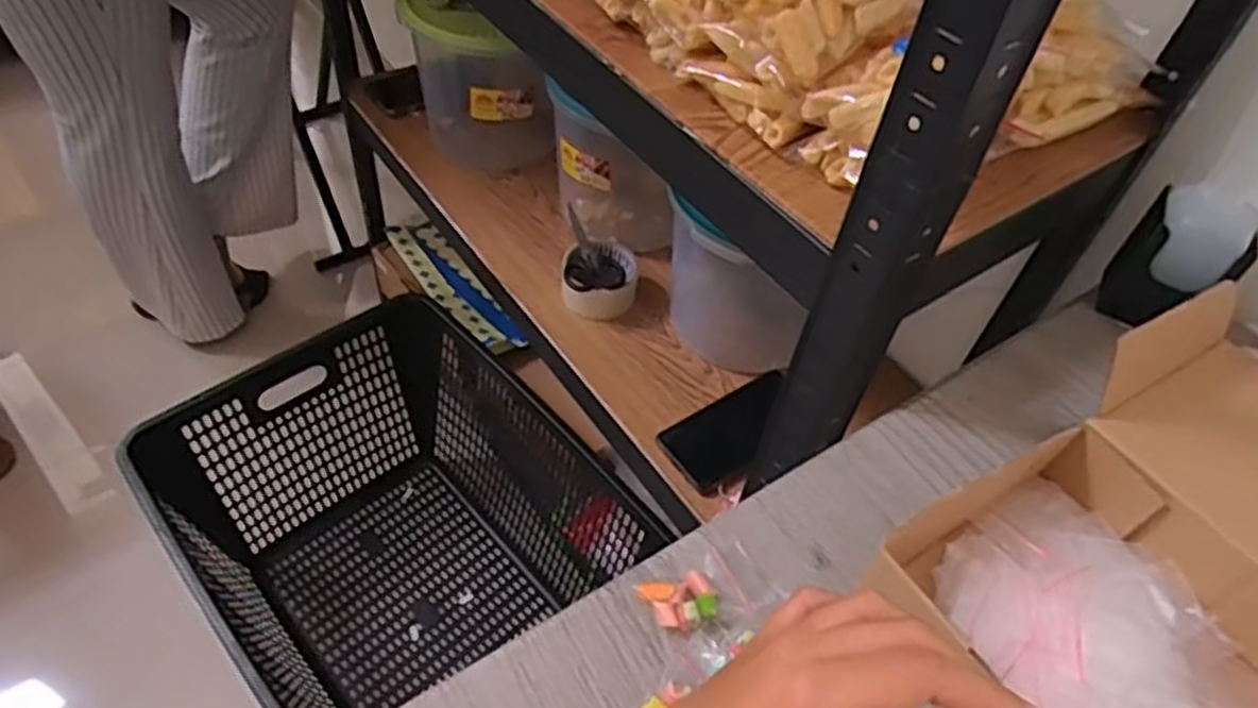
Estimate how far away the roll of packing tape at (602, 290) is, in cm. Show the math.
Edge pixels: (561, 281), (637, 281)
Actual size ≈ 8.9 cm
Size in pixels = 637 − 561 = 76 px
Focal length ≈ 800 px
Distance from the camera = focal length × actual size ÷ size in pixels = 800 × 8.9 ÷ 76 = 93.7 cm
